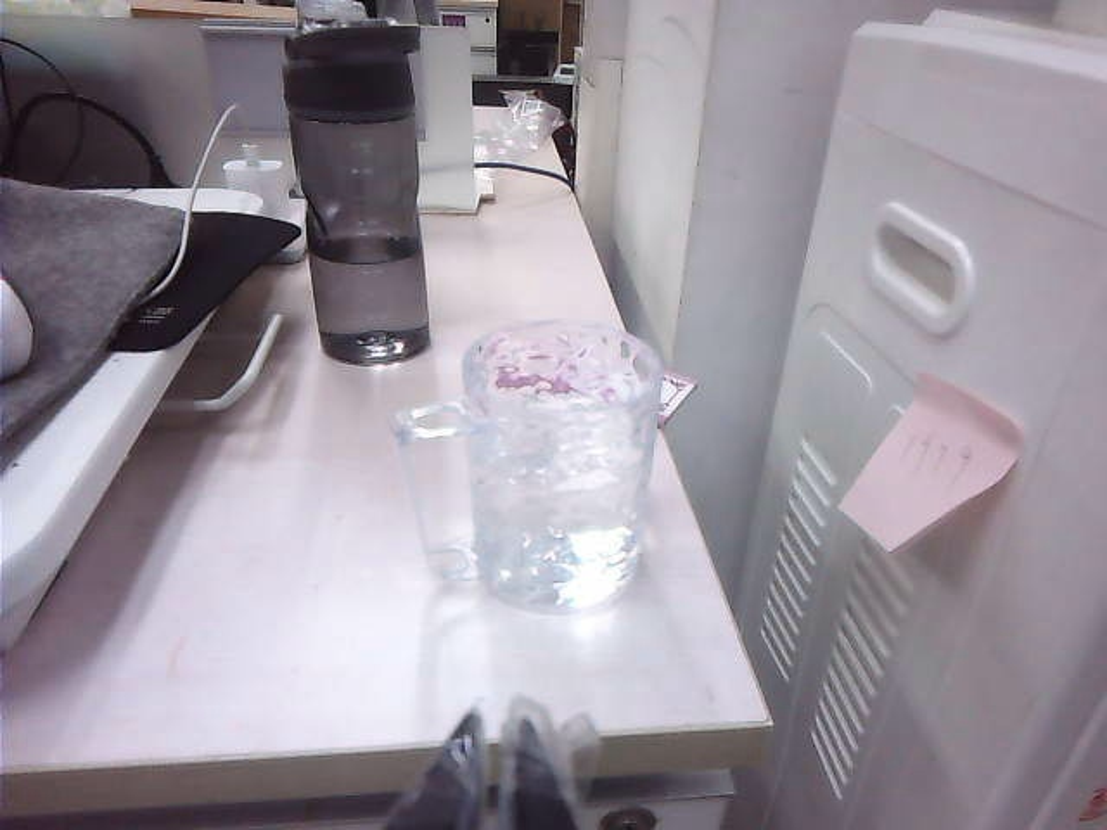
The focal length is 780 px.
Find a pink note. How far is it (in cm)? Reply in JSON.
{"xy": [952, 448], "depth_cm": 33.5}
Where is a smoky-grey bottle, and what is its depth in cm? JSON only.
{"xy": [348, 76], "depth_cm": 41.8}
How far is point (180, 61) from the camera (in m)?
0.68
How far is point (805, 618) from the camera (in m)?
0.51
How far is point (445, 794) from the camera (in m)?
0.08
